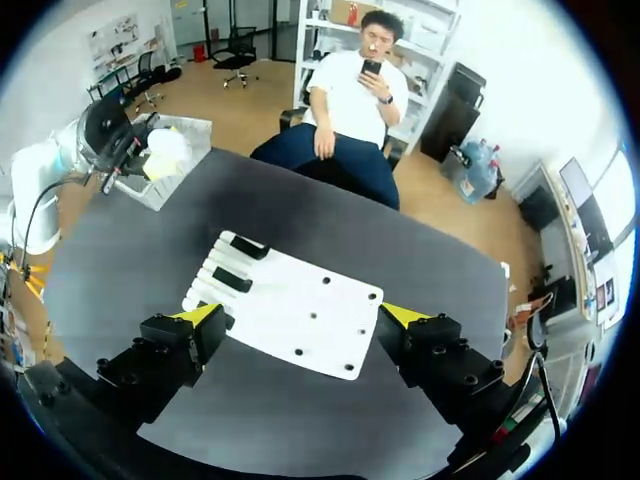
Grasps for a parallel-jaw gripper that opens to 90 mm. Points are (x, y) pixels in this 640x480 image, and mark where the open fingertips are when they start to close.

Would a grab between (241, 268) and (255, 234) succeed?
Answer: Yes

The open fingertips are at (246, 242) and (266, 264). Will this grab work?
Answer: No

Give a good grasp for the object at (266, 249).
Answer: [[245, 262], [255, 240]]

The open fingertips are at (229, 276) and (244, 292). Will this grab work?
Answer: No

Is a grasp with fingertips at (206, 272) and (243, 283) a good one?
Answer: No

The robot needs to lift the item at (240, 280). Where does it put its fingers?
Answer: [[229, 294], [240, 271]]

